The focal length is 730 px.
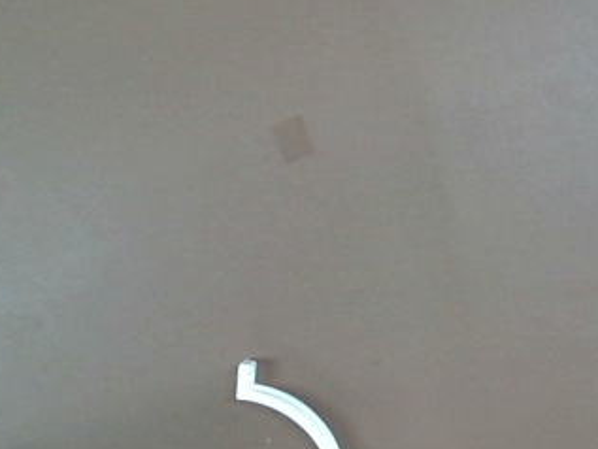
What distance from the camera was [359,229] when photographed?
0.536 m

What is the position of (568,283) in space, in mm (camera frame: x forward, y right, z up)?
(514, 198, -43)

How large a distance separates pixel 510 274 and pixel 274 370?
0.188m

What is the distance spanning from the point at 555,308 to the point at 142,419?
31.8 centimetres

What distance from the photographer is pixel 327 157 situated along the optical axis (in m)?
0.540

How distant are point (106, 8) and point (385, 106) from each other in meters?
0.216

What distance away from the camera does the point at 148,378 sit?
55.8 centimetres

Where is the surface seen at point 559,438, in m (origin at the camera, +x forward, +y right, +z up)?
(0.515, 0.193, -0.159)

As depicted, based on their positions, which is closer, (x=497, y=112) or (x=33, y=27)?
(x=497, y=112)

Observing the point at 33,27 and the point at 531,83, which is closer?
the point at 531,83

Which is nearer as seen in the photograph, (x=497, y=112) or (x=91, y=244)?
(x=497, y=112)

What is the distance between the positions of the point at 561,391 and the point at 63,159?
15.96 inches

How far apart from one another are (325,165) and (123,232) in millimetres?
157

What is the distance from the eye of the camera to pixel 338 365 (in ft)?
1.765

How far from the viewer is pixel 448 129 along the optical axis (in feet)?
1.732

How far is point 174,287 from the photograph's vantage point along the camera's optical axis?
1.823 feet

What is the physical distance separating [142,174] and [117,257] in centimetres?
6.4

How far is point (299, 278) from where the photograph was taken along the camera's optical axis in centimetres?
54.3

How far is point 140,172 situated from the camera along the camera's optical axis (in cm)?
56.0

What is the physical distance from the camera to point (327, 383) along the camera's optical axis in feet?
1.769

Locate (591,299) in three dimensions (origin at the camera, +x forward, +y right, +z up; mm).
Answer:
(512, 214, -54)
